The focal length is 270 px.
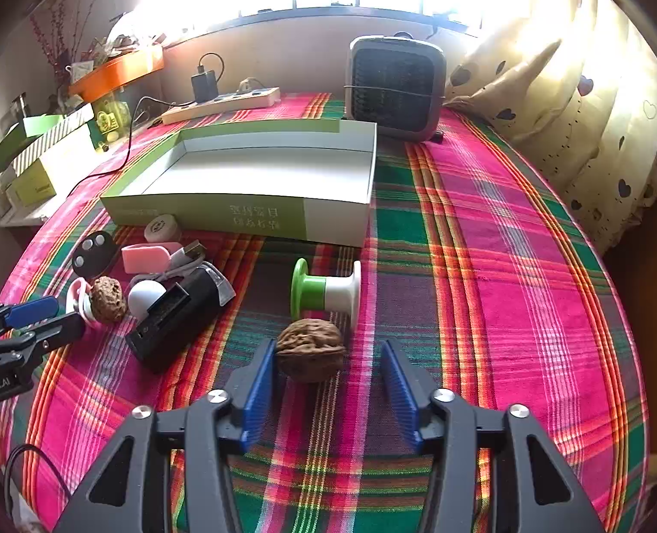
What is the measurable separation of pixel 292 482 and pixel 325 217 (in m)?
0.14

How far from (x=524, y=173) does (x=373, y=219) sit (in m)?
0.27

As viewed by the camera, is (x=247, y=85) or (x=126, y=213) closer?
(x=126, y=213)

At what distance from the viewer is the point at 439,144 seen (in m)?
0.30

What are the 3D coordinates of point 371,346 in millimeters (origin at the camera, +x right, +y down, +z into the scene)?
(22, 40, 128)

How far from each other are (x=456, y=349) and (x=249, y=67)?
691 mm

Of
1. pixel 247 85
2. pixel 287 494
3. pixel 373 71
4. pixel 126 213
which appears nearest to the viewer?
pixel 287 494

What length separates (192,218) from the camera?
0.576 ft

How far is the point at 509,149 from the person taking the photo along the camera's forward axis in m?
0.33

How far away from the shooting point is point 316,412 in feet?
0.35

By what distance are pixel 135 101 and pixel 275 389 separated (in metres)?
0.74

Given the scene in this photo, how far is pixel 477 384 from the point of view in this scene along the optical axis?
0.361 feet

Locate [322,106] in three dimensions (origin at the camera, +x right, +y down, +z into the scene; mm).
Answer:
(-10, -285, 408)

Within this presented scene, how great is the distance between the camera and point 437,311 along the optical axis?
14.0 cm

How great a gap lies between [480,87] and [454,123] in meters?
0.14

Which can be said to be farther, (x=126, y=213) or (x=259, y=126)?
(x=259, y=126)

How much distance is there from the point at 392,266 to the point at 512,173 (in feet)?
0.82

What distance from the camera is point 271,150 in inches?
10.50

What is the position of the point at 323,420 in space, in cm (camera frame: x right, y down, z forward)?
(-0.2, 6.8, 10.3)

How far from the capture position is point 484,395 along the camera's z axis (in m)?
0.10

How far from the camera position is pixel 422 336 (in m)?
0.13

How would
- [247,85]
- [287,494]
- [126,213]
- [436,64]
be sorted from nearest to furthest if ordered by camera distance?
1. [287,494]
2. [126,213]
3. [436,64]
4. [247,85]

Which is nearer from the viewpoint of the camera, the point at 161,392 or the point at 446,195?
the point at 161,392
